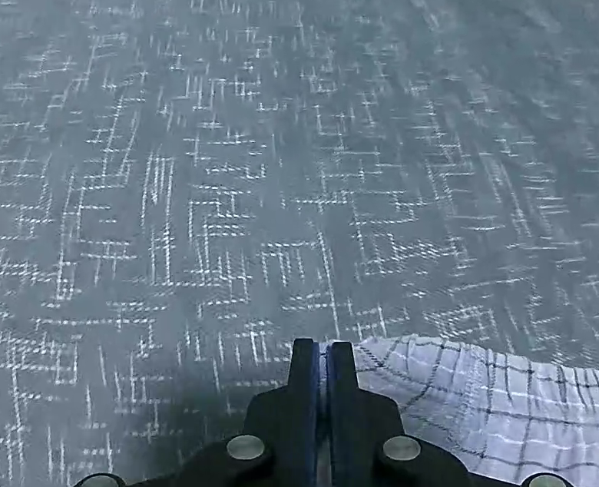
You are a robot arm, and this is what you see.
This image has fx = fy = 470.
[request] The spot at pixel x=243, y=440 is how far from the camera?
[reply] about 8.3 cm
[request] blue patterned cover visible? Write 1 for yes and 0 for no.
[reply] 1
